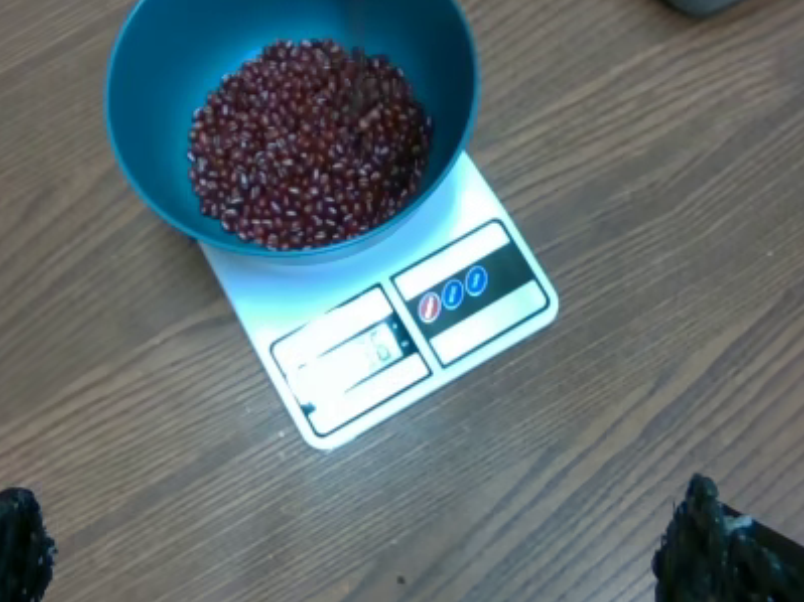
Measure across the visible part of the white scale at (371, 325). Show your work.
Real span ≈ 15.2 cm
Edges: (259, 353), (511, 217)
Apparent span = sqrt((511 - 259)^2 + (353 - 217)^2) = 286 px
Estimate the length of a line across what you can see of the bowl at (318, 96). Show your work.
Real span ≈ 16.6 cm
Edges: (107, 96), (478, 96)
Apparent span = 478 - 107 = 371 px
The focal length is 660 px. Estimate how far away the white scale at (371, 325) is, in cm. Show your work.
Depth = focal length * real span / apparent span = 660 * 15.2 / 286 = 35.1 cm
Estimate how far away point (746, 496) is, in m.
0.328
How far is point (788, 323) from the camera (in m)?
0.350
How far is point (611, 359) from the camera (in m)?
0.350
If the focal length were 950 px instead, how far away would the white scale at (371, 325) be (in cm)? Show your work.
Depth = focal length * real span / apparent span = 950 * 15.2 / 286 = 50.5 cm
